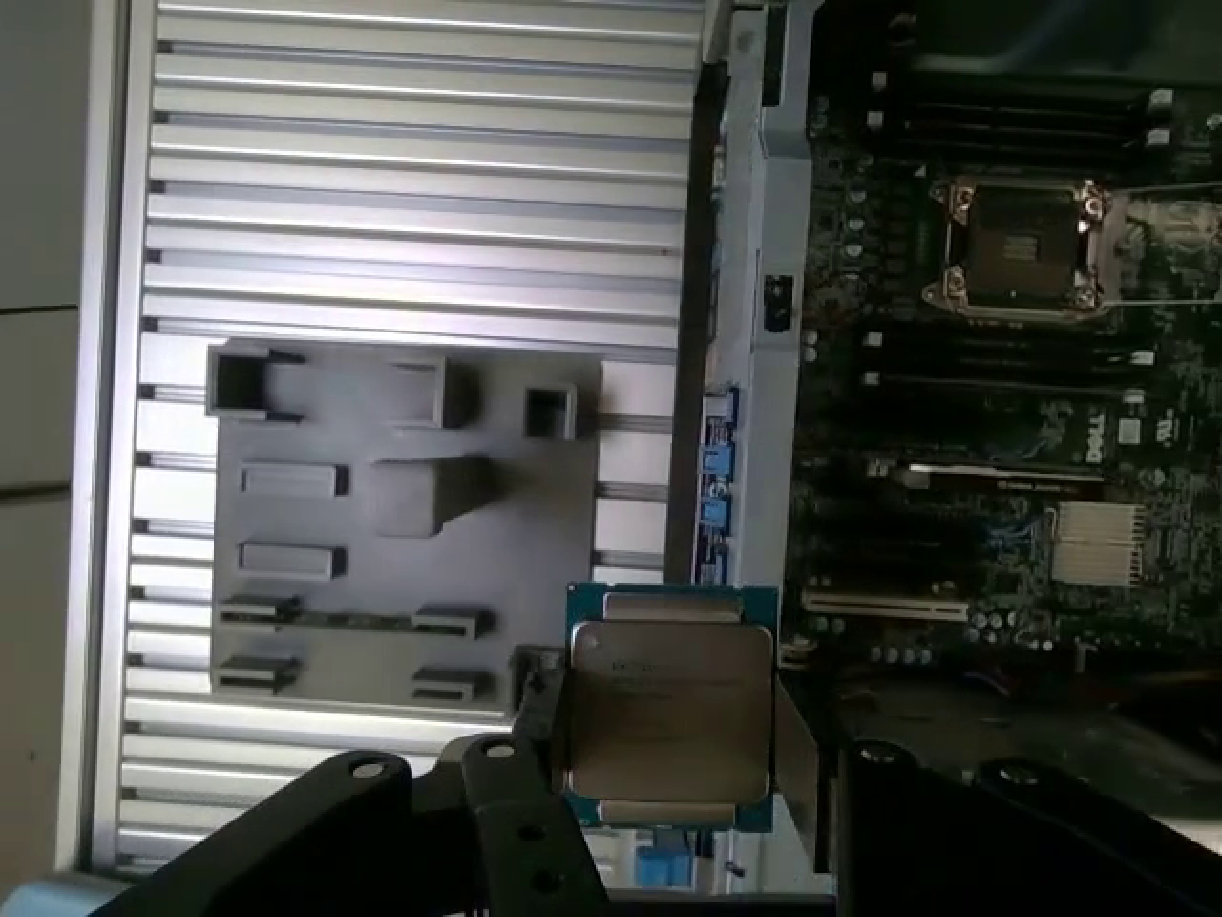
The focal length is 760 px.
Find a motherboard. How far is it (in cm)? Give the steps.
Position in the image: (948, 230)
Endpoints: (1000, 677), (1031, 78)
Size in pixels = √((1031 − 1000)² + (677 − 78)²) = 600 px
Real size ≈ 32.2 cm
Distance = focal length × real size ÷ size in pixels = 760 × 32.2 ÷ 600 = 40.8 cm
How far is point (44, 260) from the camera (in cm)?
128.6
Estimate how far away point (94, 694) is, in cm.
44.7
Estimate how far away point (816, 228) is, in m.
0.406
